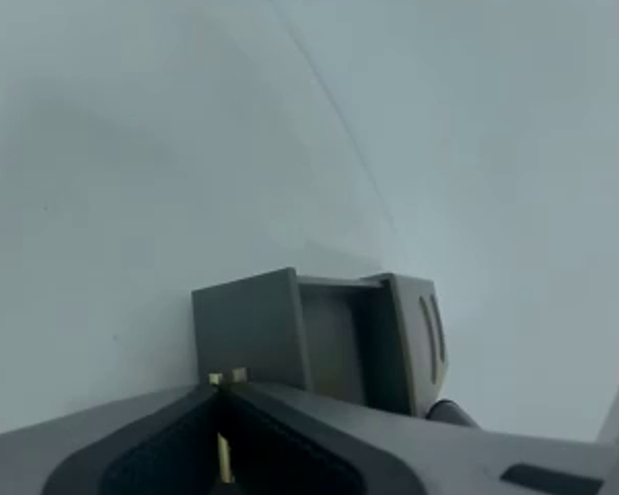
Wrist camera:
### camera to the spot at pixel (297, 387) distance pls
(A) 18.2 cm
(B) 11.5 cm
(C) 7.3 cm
B

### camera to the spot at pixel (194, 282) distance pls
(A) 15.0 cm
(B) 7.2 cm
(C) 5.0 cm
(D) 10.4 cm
A

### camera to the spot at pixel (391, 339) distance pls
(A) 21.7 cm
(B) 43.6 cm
A

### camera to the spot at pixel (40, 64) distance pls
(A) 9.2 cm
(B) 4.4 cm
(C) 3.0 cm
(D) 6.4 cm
A

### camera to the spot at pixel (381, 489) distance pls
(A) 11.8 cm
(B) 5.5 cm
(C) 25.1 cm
B

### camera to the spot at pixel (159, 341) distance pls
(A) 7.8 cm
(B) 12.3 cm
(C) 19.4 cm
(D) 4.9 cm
B

